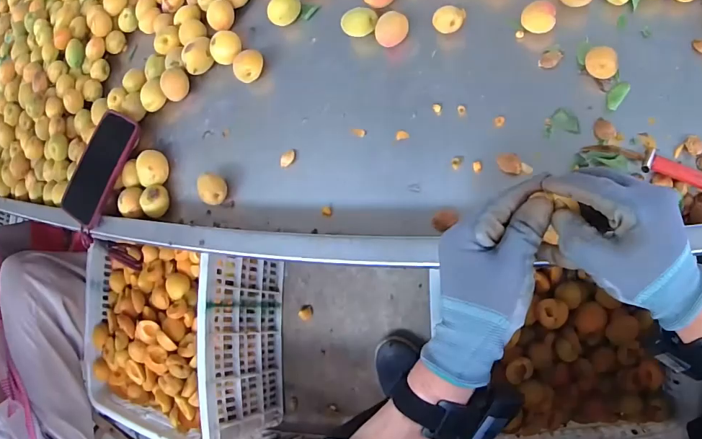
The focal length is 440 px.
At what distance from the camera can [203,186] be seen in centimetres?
51.9

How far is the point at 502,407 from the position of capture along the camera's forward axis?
32.1 centimetres

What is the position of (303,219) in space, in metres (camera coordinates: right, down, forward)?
(-0.055, 0.001, 0.499)

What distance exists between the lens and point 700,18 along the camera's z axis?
0.37m

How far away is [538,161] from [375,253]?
0.19 m

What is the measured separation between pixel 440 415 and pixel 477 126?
0.967 ft

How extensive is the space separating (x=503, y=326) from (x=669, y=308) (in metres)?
0.12

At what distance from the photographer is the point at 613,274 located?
9.91 inches

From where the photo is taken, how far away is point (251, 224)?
0.52 meters

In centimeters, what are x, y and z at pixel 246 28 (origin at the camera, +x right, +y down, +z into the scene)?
(-17.0, -26.4, 60.0)

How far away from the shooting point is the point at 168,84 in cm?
58.9

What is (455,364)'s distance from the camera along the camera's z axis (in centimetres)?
29.0

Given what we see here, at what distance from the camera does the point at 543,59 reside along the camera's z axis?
427 millimetres

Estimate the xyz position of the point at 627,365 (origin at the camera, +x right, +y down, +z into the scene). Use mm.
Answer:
(385, 239, 542)

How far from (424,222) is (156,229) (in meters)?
0.33

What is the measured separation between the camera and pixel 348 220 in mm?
480

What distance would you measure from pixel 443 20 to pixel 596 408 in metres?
0.58
